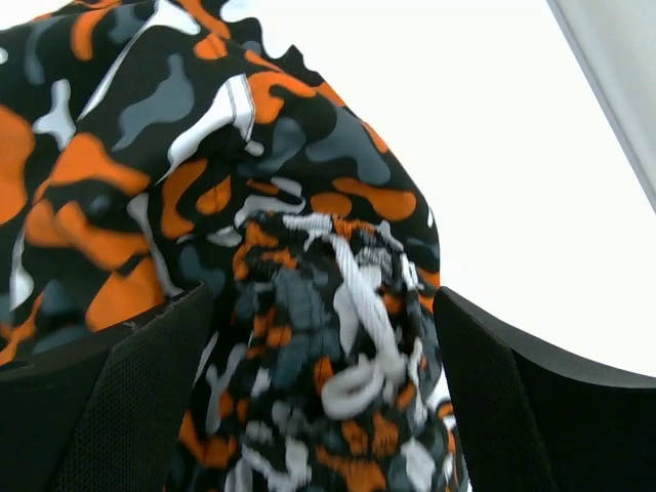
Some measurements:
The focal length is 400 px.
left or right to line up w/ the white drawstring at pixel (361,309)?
Right.
